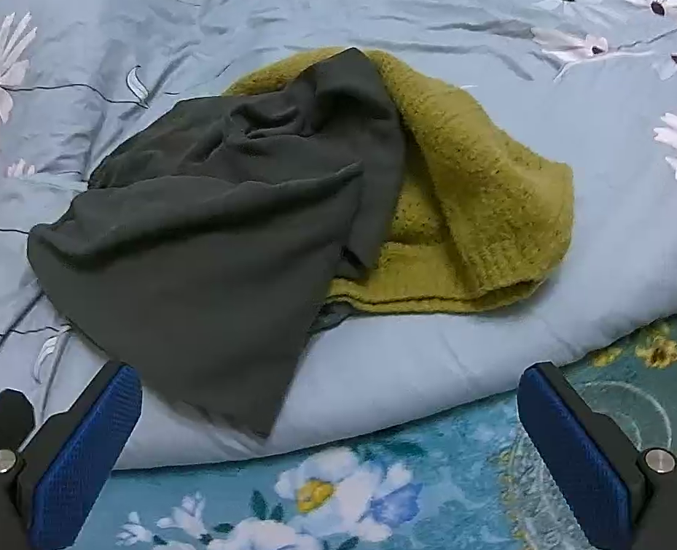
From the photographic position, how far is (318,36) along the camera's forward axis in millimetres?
665

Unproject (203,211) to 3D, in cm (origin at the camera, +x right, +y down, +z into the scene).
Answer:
(-9.9, -4.6, 31.6)

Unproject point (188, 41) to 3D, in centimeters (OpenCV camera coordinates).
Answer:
(-30.1, -46.4, 77.3)

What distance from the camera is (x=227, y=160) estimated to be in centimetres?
35.3

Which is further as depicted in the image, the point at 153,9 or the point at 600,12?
the point at 153,9

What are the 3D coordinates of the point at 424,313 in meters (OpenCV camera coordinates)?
(0.062, 0.028, 0.317)

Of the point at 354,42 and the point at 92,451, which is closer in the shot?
the point at 92,451

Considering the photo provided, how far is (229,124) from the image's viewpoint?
36.9 cm

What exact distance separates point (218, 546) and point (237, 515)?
3.0 cm

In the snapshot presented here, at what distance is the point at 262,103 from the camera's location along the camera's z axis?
38.4 cm

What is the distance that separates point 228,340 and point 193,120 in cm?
24.0

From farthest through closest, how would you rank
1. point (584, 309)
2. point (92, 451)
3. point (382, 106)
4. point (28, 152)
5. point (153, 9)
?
point (153, 9), point (28, 152), point (382, 106), point (584, 309), point (92, 451)

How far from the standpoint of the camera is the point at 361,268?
1.076ft

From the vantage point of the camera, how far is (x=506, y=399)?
30.5cm

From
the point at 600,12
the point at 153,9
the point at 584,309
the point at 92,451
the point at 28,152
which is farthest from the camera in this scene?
the point at 153,9

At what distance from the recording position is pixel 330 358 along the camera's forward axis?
1.025 ft

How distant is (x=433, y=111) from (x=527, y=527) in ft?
1.00

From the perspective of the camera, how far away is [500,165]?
28.6 centimetres

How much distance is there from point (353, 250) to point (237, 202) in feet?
0.29

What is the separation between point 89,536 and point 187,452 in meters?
0.14

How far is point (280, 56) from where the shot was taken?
2.058 ft

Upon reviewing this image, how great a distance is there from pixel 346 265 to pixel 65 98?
1.685 ft
